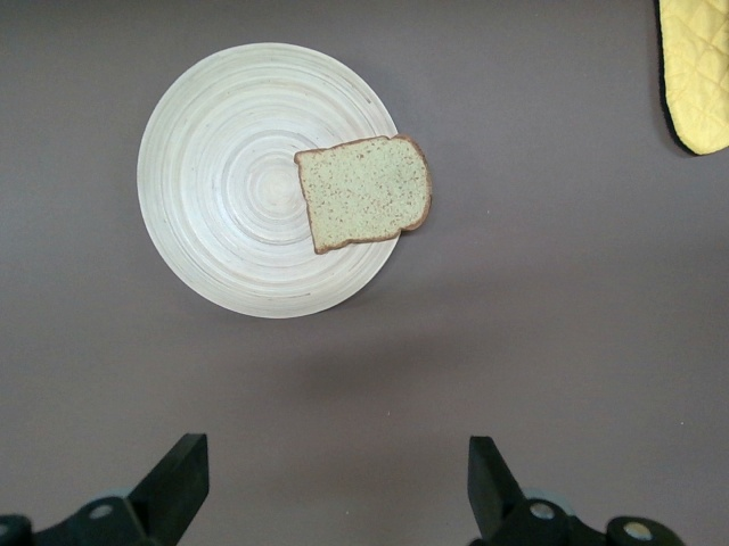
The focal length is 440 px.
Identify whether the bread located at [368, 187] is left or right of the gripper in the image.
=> That's right.
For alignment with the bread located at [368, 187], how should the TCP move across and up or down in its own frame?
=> The gripper should go 1.0 centimetres right and 13.3 centimetres up.
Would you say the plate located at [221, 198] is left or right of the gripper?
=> Left, I think.
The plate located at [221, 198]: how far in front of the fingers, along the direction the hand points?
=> Estimated 37.1 centimetres.
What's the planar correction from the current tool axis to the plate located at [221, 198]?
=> To center the plate located at [221, 198] on the tool axis, the gripper moves 16.4 centimetres left and 12.5 centimetres up.
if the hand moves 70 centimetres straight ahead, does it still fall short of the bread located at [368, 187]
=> No
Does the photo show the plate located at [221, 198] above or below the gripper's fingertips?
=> The plate located at [221, 198] appears above the gripper's fingertips in the photo.
